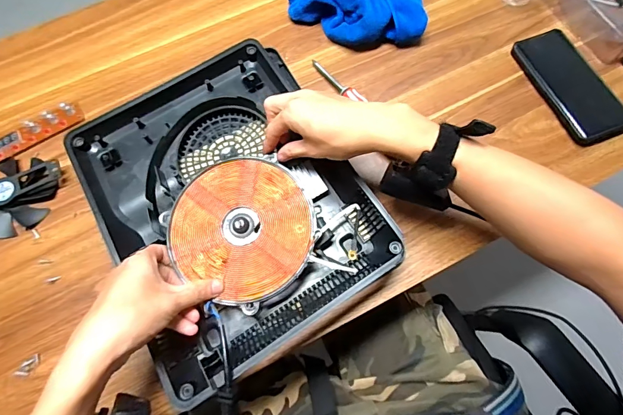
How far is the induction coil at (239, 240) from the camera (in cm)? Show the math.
Edge pixels: (166, 233), (312, 232)
Real span ≈ 15.9 cm
Span in pixels = √((312 - 166)² + (233 - 232)²) = 146 px
Focal length ≈ 390 px
Distance from the camera = focal length · real span / span in pixels = 390 · 15.9 / 146 = 42.5 cm
